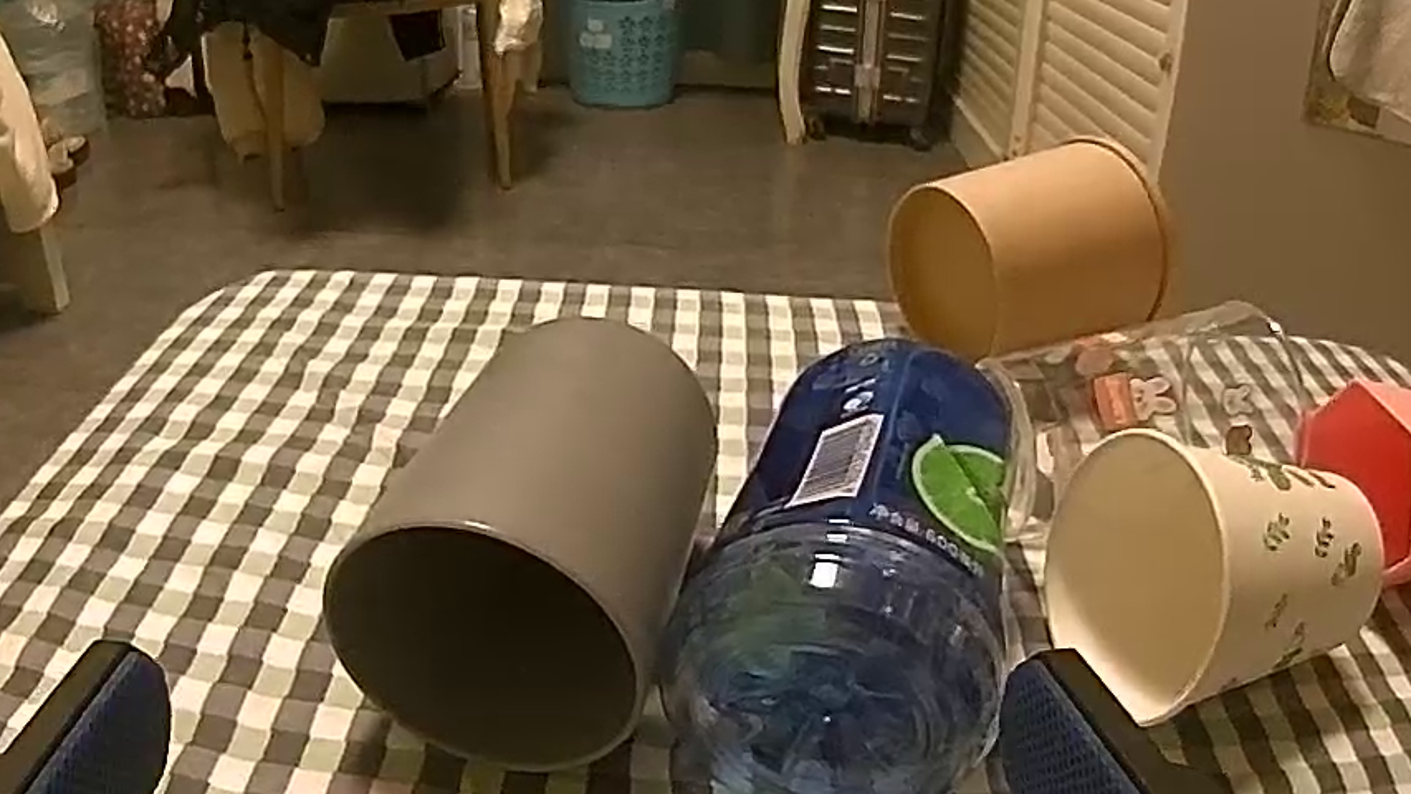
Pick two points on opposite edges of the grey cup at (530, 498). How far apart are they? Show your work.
True span ≈ 11.1 cm
Opposite edges: (450, 749), (589, 319)
Span in the image = sqrt((589 - 450)^2 + (749 - 319)^2) = 452 px
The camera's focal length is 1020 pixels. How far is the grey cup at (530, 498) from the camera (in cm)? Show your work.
Distance from the camera = focal length * true span / span in the image = 1020 * 11.1 / 452 = 25.0 cm
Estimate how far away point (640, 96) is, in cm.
249.2
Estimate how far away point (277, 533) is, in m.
0.288
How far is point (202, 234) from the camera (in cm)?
185.5
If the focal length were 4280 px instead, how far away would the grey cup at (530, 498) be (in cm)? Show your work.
Distance from the camera = focal length * true span / span in the image = 4280 * 11.1 / 452 = 105.1 cm
